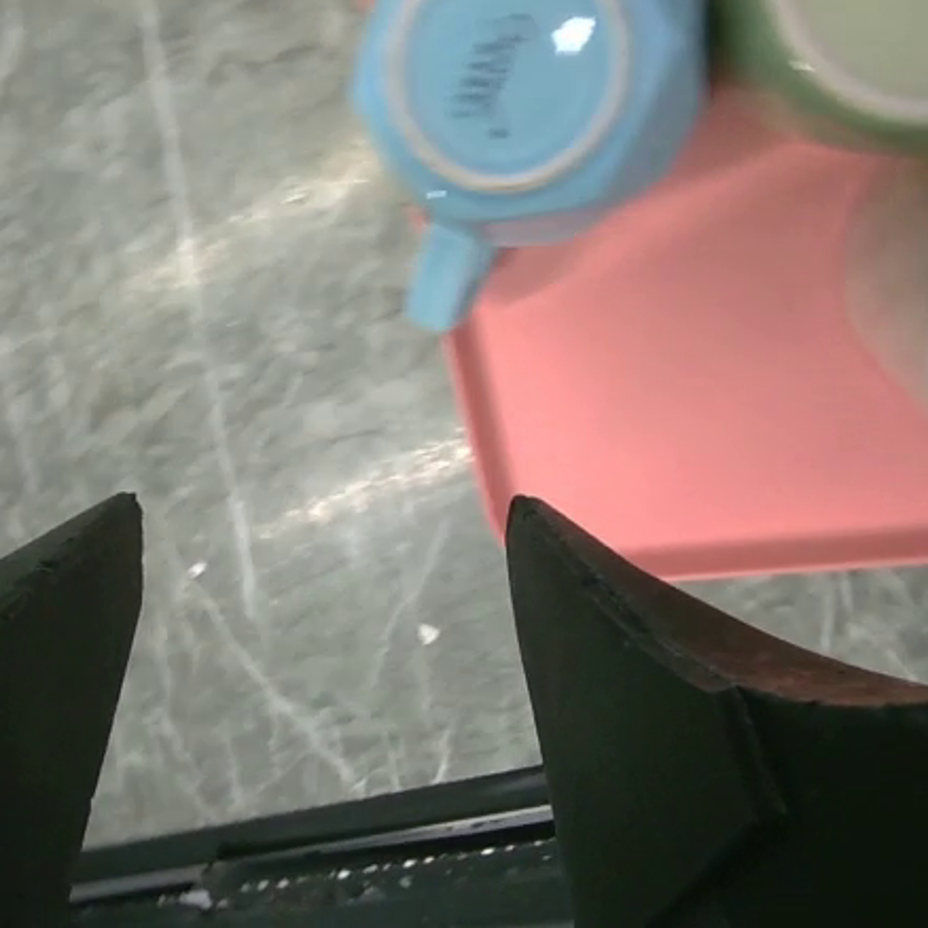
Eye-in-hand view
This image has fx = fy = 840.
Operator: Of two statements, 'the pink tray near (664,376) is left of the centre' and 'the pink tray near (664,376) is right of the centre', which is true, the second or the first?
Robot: the second
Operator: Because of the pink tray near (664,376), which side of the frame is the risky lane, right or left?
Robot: right
